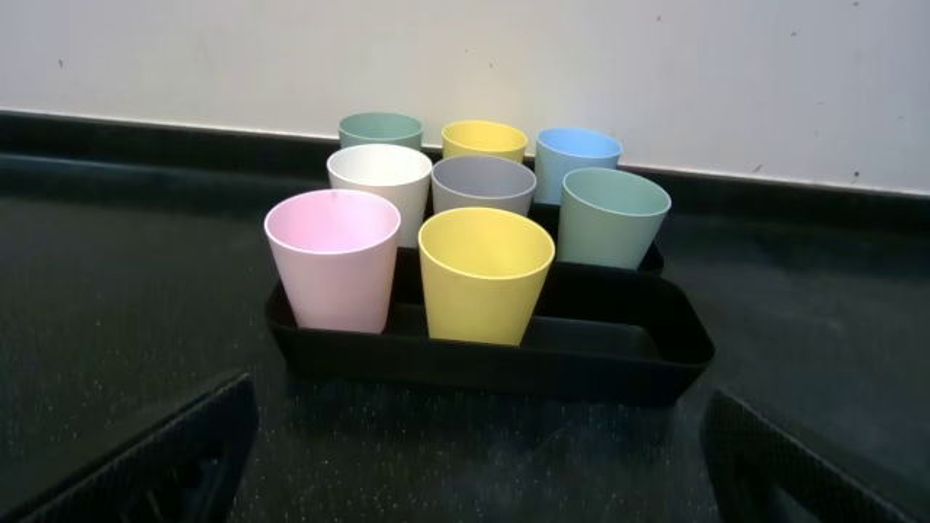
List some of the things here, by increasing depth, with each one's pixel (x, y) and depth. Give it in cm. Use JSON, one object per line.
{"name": "yellow cup", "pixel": [484, 270], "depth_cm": 30.0}
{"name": "pink cup", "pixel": [334, 252], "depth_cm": 30.2}
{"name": "green cup", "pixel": [608, 217], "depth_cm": 31.3}
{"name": "black plastic tray", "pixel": [629, 337], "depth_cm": 33.5}
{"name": "gray cup", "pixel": [461, 180], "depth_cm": 36.5}
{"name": "white cup", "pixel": [400, 175], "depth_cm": 36.8}
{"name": "black plastic tray", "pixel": [545, 215], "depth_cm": 39.5}
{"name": "blue cup", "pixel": [560, 151], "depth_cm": 39.6}
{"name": "yellow cup", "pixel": [474, 137], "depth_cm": 43.6}
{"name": "green cup", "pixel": [369, 127], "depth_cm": 43.7}

